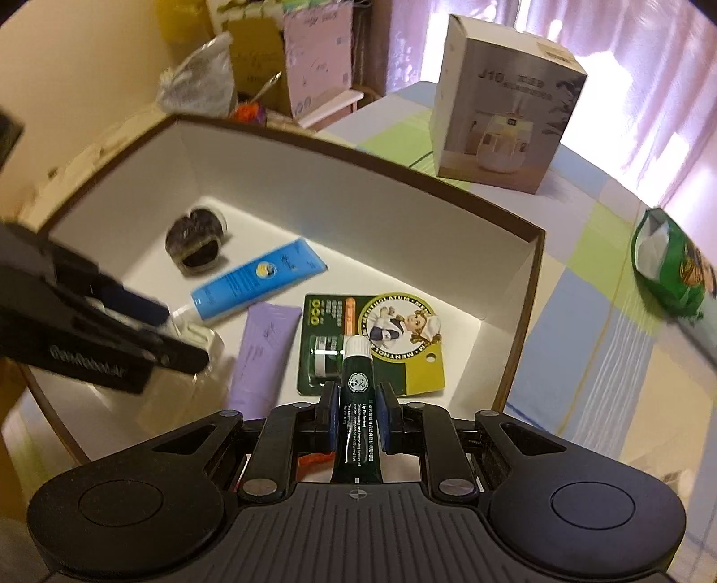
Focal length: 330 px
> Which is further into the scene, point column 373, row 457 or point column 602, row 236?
point column 602, row 236
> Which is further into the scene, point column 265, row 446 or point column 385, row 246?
point column 385, row 246
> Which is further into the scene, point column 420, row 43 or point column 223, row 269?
point column 420, row 43
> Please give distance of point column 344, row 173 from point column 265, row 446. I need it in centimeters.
20.6
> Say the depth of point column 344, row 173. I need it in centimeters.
23.1
